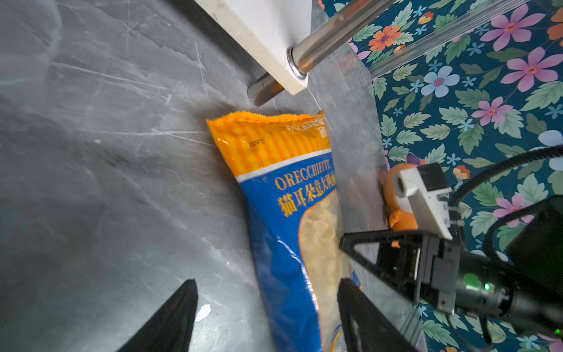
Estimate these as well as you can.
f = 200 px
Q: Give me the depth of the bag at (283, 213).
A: 18.0 cm
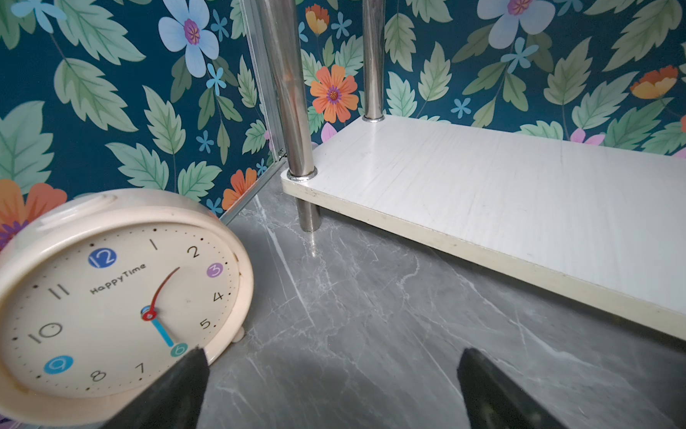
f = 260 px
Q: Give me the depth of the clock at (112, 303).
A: 13.3 cm
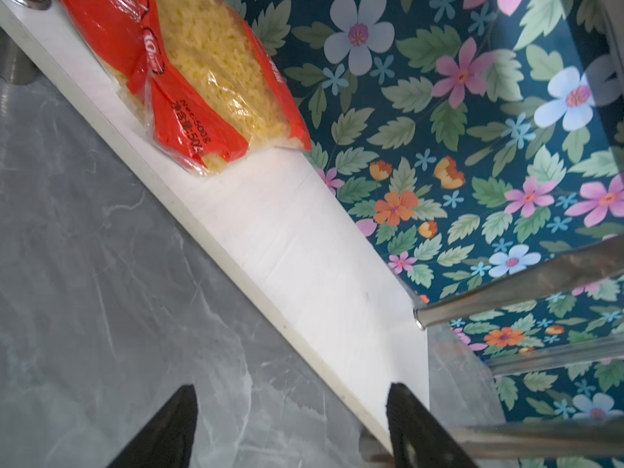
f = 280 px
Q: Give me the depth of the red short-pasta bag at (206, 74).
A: 19.8 cm
